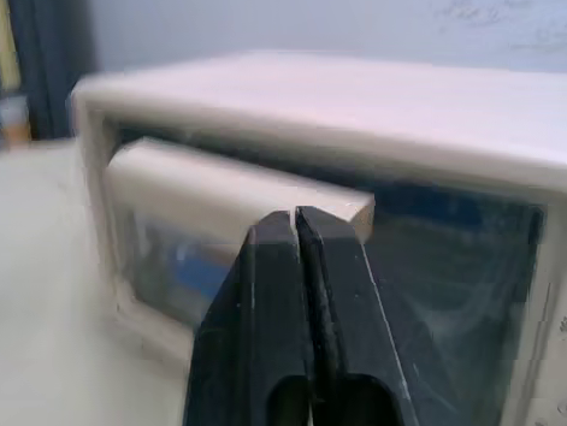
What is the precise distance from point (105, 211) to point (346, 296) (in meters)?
0.27

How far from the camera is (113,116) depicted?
11.45 inches

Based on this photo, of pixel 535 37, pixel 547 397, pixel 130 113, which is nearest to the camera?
pixel 547 397

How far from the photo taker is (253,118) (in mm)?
228

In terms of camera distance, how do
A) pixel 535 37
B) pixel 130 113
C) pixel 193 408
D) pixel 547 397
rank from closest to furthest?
pixel 193 408, pixel 547 397, pixel 130 113, pixel 535 37

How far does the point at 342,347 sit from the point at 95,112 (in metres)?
0.27

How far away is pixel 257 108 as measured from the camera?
23.3cm

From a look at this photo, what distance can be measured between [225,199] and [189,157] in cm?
4.5

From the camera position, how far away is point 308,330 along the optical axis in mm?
64

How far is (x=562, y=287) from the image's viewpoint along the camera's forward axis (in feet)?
0.58

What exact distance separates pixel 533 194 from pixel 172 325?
0.23m

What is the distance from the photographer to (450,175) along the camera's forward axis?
0.18 m

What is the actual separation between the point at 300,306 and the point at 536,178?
0.14 metres

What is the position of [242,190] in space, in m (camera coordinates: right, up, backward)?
(-0.017, 0.010, -0.200)

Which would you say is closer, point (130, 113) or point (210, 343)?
point (210, 343)

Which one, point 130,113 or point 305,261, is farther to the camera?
point 130,113

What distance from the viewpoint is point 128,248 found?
321 mm

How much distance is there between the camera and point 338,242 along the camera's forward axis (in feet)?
0.26

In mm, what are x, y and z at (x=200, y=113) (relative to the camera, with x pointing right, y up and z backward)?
(-45, 54, -252)

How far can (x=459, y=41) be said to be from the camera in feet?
1.90

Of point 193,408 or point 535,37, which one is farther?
point 535,37

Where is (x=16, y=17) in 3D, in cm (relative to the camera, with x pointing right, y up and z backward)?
(-55.6, 40.6, -94.1)
